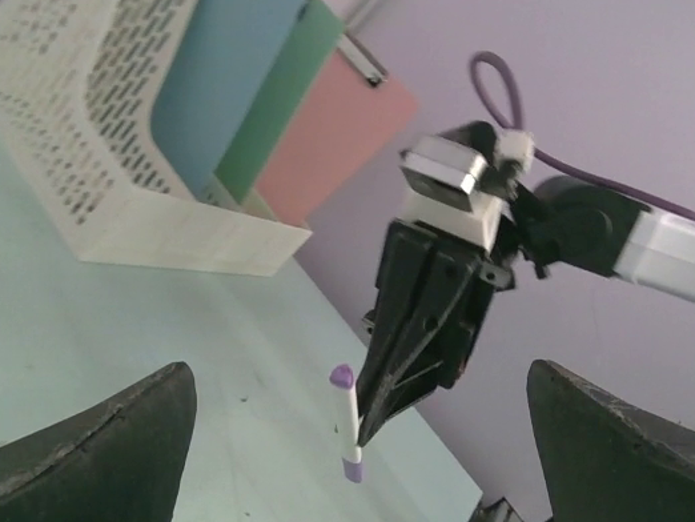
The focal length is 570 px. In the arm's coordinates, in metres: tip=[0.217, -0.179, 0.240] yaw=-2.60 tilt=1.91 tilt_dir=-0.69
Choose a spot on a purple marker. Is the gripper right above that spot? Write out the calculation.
Purple marker: pixel (341, 378)
Where the gripper would land: below the picture
Offset right in the picture ≈ 0.040 m
Offset up in the picture ≈ 0.110 m
Picture right, in the arm's axes = (cos(yaw), sin(yaw)) = (cos(-2.60), sin(-2.60)) = (-0.857, -0.516)
Picture up, in the arm's axes = (-sin(yaw), cos(yaw)) = (0.516, -0.857)
Move = offset right × picture right + offset up × picture up = 0.040 × (-0.857, -0.516) + 0.110 × (0.516, -0.857) = (0.022, -0.115) m
Goal = tip + move = (0.217, -0.179) + (0.022, -0.115) = (0.239, -0.294) m
Length of the move = √(0.022² + (-0.115)²) = 0.117 m
Lined up (within 0.02 m)? 0.117 ≥ 0.02, so no
